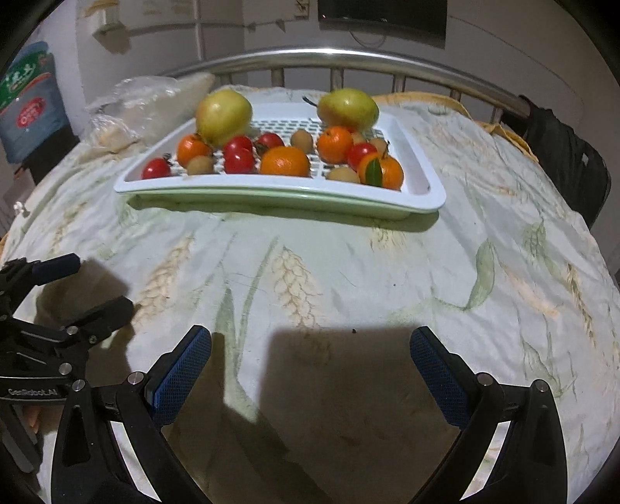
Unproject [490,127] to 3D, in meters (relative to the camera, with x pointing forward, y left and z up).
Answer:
(0.366, -0.424, 0.305)

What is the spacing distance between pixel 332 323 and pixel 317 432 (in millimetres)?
60

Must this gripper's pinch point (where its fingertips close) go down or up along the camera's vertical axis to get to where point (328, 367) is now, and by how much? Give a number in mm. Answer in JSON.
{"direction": "down", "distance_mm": 18}

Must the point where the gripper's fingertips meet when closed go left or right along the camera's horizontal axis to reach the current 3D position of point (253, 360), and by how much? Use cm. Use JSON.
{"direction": "left", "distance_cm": 2.9}

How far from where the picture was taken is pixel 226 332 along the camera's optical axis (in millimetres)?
123

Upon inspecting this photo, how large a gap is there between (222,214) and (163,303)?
8.7 cm

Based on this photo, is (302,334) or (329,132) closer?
(302,334)

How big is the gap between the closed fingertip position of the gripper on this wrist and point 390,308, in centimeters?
4.8

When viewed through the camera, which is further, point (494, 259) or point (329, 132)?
point (329, 132)

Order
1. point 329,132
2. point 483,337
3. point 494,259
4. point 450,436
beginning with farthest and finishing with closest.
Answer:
point 329,132
point 494,259
point 483,337
point 450,436

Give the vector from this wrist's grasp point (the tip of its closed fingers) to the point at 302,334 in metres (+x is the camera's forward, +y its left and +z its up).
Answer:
(-0.006, 0.004, -0.003)

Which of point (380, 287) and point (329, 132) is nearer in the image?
point (380, 287)

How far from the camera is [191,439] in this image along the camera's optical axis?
0.271 feet

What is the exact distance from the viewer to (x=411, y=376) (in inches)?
4.15

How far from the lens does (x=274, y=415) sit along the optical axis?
96mm

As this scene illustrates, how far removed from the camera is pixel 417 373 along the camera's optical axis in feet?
0.349

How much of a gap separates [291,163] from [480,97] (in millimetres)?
557

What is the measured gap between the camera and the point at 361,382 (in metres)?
0.106

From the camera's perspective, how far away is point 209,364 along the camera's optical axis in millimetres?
111

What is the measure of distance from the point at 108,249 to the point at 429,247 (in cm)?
27.2

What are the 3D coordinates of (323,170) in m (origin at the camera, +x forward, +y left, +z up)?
(0.215, -0.015, 0.084)

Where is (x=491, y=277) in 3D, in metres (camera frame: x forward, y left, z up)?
(0.142, -0.140, -0.014)

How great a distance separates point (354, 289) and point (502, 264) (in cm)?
13.4

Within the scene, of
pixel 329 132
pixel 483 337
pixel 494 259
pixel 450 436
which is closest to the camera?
pixel 450 436

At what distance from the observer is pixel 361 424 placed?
9.1cm

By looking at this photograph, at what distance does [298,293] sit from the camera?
14.0cm

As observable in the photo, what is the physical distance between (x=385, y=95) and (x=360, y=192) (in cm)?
46.1
